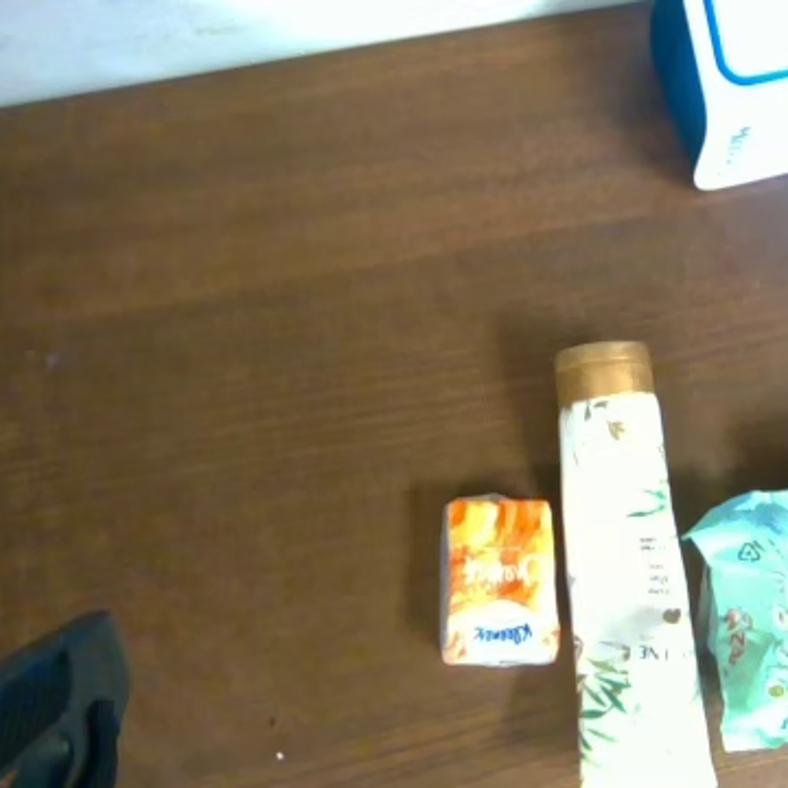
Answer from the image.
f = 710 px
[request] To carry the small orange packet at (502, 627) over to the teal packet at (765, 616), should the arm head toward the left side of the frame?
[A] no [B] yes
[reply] A
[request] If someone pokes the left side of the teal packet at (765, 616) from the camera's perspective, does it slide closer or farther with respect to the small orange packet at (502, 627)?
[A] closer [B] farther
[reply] B
